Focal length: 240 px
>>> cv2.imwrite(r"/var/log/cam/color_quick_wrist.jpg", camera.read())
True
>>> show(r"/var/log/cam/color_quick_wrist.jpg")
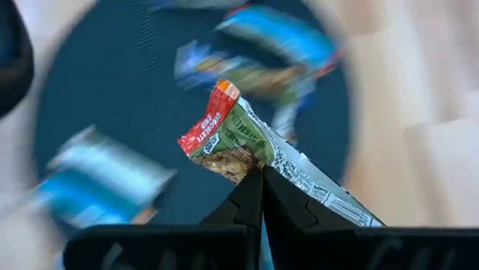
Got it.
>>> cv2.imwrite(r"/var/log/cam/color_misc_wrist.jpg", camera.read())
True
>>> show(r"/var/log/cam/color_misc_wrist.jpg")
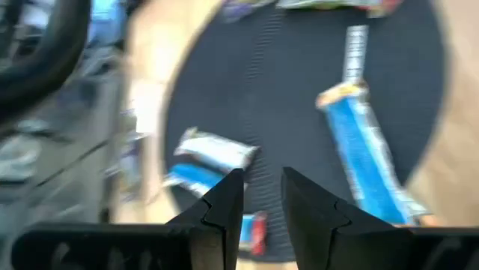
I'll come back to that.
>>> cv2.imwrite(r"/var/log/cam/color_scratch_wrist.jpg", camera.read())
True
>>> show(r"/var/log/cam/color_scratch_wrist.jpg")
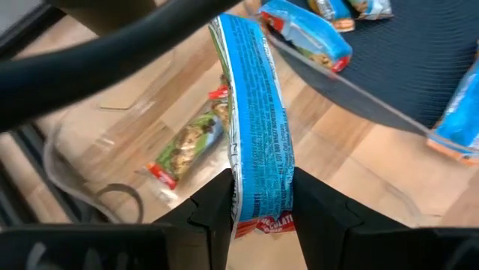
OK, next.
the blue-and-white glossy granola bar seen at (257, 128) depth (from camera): 99 millimeters
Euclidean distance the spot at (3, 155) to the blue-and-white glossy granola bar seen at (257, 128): 326 millimeters
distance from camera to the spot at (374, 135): 237 millimeters
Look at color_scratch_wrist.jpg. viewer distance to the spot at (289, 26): 256 millimeters
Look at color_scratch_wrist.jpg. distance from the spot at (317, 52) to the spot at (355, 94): 59 millimeters
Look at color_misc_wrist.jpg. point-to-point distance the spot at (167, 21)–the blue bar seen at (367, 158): 490 millimeters
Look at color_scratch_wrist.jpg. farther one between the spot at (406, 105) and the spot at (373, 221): The spot at (406, 105)
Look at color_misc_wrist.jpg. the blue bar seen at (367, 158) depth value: 190 millimeters
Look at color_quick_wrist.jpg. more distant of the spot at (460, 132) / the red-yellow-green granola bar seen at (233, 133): The spot at (460, 132)
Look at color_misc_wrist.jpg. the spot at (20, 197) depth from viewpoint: 2404 millimeters
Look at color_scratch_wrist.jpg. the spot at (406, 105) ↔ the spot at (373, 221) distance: 230 millimeters
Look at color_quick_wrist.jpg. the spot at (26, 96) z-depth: 303 millimeters
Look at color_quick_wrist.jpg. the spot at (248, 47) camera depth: 263 millimeters
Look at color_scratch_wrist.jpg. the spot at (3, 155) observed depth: 271 millimeters
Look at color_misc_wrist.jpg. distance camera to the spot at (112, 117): 535 millimeters
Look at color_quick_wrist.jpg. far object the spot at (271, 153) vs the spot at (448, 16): The spot at (448, 16)
